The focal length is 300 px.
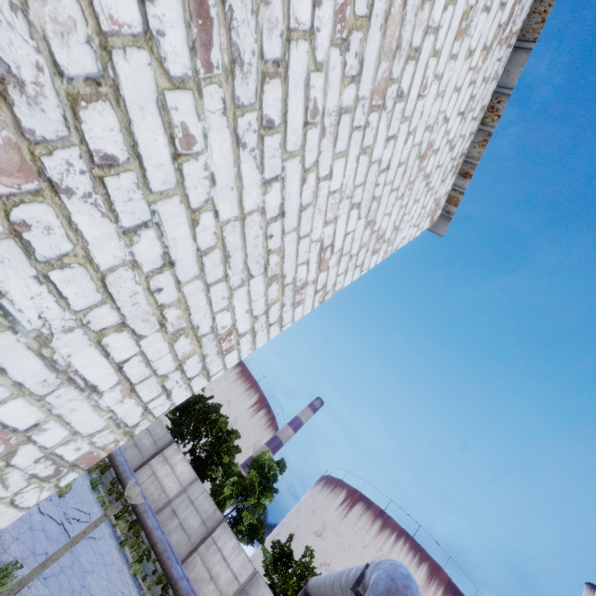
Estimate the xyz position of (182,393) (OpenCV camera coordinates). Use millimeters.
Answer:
(-1442, 1187, 3707)

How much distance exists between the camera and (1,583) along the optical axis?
5.97m

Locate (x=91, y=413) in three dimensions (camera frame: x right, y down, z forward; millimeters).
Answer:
(-1967, 1097, 2842)

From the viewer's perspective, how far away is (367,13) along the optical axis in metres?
2.54

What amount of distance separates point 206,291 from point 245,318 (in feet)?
2.79

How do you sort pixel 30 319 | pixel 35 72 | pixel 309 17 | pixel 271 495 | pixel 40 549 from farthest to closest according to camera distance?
pixel 271 495 → pixel 40 549 → pixel 309 17 → pixel 30 319 → pixel 35 72

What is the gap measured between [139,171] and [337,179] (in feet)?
7.37

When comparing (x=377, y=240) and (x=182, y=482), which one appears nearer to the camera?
(x=377, y=240)

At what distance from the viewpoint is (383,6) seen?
262 cm

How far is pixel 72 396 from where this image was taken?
102 inches

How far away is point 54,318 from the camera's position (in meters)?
2.11

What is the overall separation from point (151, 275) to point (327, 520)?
89510mm

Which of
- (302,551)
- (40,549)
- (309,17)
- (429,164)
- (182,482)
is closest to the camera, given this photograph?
(309,17)

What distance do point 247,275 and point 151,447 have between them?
2074cm

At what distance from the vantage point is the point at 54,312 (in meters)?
2.09

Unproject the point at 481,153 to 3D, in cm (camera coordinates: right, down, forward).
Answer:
(363, -286, 588)

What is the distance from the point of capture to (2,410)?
2213 mm

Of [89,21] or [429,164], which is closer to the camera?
[89,21]

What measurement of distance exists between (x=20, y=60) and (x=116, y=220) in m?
0.87

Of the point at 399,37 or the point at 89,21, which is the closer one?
the point at 89,21

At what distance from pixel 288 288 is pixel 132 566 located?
616 inches

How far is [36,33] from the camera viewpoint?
1354 millimetres

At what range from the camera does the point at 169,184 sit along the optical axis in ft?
7.08
